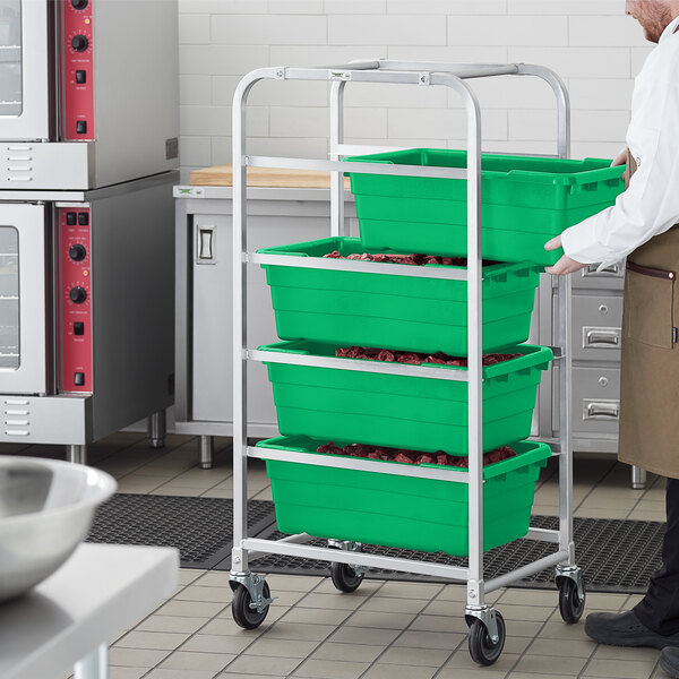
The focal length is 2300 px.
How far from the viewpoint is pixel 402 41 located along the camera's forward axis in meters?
8.87

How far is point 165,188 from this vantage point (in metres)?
8.80

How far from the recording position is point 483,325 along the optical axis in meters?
5.44

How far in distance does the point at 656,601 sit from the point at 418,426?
70 centimetres

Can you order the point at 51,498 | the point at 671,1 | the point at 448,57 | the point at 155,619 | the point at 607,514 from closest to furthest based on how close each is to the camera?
the point at 51,498 < the point at 671,1 < the point at 155,619 < the point at 607,514 < the point at 448,57

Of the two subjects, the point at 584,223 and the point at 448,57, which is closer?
the point at 584,223

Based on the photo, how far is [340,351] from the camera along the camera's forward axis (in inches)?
224

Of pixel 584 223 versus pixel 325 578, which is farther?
pixel 325 578

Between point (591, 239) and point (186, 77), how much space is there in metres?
4.33

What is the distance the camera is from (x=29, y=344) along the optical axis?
25.7ft

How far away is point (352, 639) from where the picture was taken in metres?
5.70

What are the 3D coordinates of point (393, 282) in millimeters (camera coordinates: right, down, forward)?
(128, -136, 5468)

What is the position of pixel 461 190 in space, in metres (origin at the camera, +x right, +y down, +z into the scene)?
(0.28, -0.35, 5.36)

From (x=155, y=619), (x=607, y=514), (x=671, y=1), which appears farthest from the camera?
(x=607, y=514)

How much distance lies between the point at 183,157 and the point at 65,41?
5.10 ft

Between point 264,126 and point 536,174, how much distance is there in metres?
4.05

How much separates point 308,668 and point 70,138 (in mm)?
2959

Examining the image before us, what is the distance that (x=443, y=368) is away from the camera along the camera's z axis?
538 cm

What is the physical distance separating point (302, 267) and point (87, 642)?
323cm

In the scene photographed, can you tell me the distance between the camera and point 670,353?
17.0ft

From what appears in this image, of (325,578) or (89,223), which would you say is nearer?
(325,578)

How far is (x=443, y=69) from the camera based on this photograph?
18.3 ft

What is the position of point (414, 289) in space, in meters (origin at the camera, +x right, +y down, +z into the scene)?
(0.18, -0.12, 5.43)
